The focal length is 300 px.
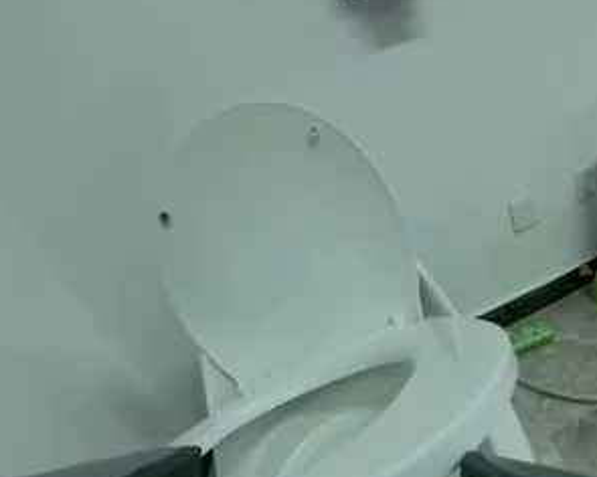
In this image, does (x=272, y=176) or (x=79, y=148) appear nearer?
(x=272, y=176)

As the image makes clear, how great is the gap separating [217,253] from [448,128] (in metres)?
0.601

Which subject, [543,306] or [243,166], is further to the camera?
[543,306]

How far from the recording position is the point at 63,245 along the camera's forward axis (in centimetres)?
77.3

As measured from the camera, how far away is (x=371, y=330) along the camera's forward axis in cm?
43.3

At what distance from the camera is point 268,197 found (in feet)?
1.448

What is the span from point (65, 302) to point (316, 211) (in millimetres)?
817

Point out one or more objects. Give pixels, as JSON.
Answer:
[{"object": "seat", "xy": [357, 473]}]

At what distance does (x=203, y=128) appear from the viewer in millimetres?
439

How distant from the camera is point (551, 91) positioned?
0.640 m

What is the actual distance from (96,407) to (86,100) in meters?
0.785

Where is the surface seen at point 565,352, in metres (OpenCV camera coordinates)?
(0.735, 0.282, 0.612)

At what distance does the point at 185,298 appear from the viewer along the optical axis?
0.456 metres

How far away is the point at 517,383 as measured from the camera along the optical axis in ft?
2.023

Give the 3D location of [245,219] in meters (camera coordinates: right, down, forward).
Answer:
(-0.076, -0.029, 0.448)

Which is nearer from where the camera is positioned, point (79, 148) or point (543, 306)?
point (79, 148)

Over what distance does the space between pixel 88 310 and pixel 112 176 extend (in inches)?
16.19

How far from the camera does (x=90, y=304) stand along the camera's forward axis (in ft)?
2.693
